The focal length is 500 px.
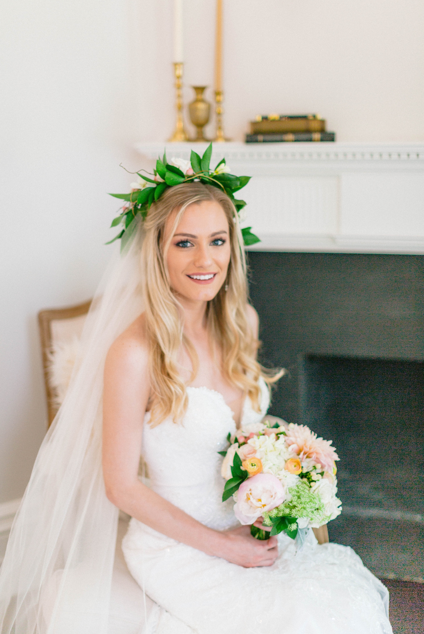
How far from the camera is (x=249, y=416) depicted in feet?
5.43

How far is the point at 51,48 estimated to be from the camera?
81.3 inches

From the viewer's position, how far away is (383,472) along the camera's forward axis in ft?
6.82

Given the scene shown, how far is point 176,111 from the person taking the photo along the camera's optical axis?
237cm

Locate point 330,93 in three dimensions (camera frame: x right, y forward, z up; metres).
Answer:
(0.49, 2.09, 0.93)

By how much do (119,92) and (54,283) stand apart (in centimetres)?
93

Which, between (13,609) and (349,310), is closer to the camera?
(13,609)

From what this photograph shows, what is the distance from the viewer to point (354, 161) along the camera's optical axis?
6.60 feet

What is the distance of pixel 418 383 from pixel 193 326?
1.11 m

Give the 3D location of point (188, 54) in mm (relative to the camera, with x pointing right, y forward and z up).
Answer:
(-106, 2281, 1192)

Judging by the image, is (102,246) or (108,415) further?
(102,246)

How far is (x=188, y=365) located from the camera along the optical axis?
1.62 m

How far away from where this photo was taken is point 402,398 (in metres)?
2.20

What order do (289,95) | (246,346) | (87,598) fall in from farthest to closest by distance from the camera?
(289,95) > (246,346) > (87,598)

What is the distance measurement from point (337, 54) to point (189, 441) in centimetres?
164

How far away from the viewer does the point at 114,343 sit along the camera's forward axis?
4.82 ft

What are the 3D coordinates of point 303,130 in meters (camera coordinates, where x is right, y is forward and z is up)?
(0.37, 2.03, 0.75)

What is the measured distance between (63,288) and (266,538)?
137 cm

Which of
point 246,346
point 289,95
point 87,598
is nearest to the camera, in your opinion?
point 87,598

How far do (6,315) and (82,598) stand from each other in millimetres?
1186

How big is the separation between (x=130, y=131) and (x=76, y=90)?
305 mm

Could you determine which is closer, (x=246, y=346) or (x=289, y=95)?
(x=246, y=346)

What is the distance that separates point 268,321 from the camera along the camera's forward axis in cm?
240
